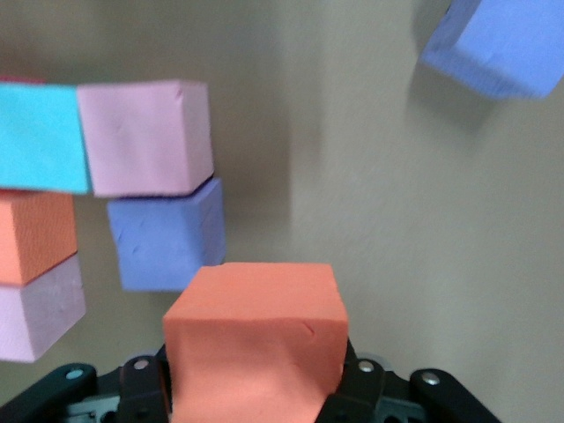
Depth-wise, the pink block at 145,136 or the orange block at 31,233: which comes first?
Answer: the pink block
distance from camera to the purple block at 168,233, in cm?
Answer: roughly 21.2cm
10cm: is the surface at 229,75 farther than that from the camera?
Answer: yes
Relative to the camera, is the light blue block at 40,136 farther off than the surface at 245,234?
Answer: no
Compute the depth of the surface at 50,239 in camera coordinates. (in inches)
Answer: roughly 9.8in
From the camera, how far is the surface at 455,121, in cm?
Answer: roughly 24.1cm
